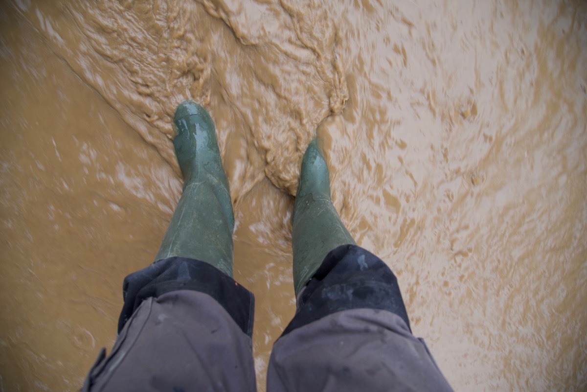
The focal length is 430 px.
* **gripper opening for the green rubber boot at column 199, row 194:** 11 centimetres
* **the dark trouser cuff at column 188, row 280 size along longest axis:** 22 centimetres
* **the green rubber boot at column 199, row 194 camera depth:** 94 centimetres
